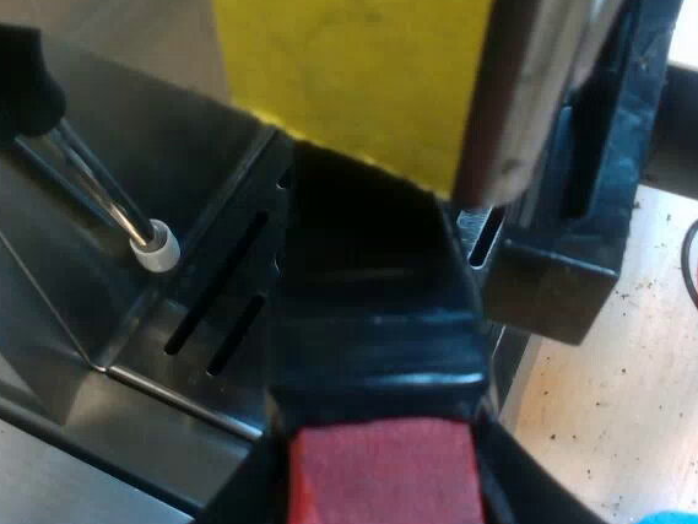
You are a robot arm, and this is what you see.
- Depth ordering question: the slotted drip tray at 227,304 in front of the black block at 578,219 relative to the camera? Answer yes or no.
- No.
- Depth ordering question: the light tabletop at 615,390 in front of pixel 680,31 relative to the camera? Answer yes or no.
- Yes.
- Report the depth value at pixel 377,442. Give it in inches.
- Roughly 3.4 inches.
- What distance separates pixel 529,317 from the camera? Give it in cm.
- Roughly 13.6 centimeters.
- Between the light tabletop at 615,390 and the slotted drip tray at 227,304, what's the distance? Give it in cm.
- Roughly 16.5 centimeters.
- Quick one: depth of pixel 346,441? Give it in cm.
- Roughly 8.6 centimeters.
